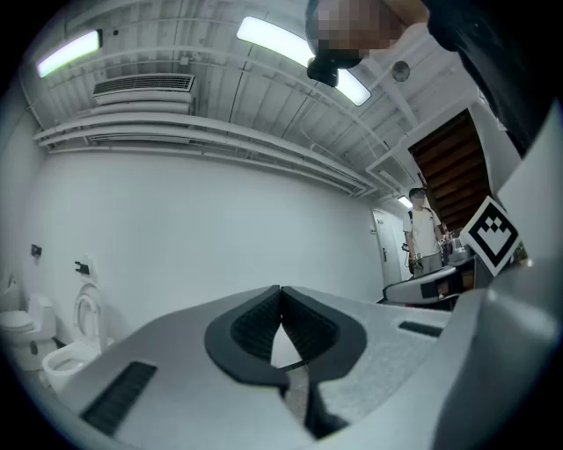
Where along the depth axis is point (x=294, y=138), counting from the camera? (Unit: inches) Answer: Point (x=294, y=138) sits about 71.7 in away.
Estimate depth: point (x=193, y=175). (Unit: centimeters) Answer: Somewhere near 137.8 cm.
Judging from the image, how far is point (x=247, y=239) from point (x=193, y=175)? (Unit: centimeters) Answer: Straight line: 102.6 cm.
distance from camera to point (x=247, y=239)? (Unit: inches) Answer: I'd estimate 56.8 in.
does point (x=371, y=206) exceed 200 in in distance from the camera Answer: No
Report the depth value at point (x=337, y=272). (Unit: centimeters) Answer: 187.5 cm from the camera.
